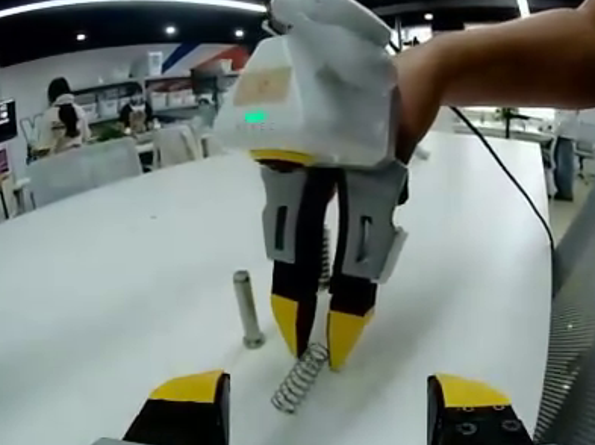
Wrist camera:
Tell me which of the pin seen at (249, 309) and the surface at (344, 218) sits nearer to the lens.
Going with the surface at (344, 218).
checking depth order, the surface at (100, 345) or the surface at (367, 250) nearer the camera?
Looks like the surface at (367, 250).
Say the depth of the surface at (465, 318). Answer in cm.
About 22.3 centimetres.
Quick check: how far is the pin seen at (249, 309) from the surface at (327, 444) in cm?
My estimate is 10.2 centimetres.
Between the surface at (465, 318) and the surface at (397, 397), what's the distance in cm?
That's roughly 10.0 centimetres.
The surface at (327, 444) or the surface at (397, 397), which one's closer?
The surface at (327, 444) is nearer the lens.
